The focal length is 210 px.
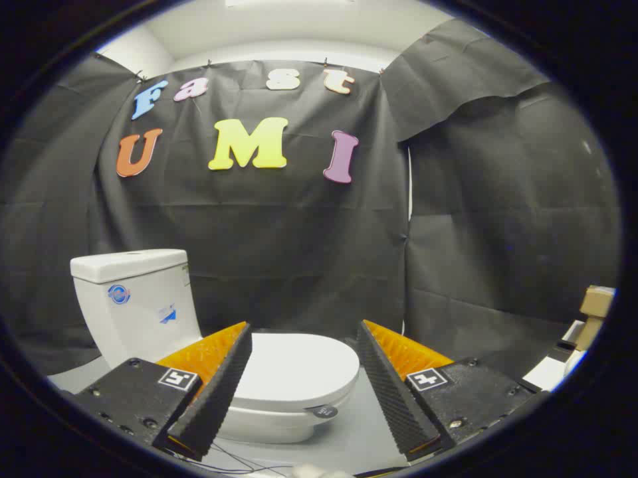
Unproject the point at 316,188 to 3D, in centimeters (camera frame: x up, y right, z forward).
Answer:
(28.4, -1.0, 103.3)

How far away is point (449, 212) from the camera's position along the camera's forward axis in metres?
0.711

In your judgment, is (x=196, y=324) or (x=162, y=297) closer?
(x=162, y=297)

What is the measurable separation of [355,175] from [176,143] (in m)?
1.003

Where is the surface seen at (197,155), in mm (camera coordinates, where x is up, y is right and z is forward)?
(503, -618, 892)

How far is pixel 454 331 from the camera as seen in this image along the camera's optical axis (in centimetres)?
60.3

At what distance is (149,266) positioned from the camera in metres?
0.372

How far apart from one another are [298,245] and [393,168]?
2.155 ft

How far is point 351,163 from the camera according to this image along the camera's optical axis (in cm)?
104.0

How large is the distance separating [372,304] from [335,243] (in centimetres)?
43.0

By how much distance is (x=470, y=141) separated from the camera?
0.525m

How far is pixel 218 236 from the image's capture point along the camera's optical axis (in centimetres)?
98.2

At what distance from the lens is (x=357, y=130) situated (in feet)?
3.312

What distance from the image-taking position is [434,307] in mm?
756

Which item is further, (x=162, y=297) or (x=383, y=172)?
(x=383, y=172)

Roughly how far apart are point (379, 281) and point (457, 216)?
22.30 inches

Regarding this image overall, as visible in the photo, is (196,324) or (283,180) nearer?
(196,324)
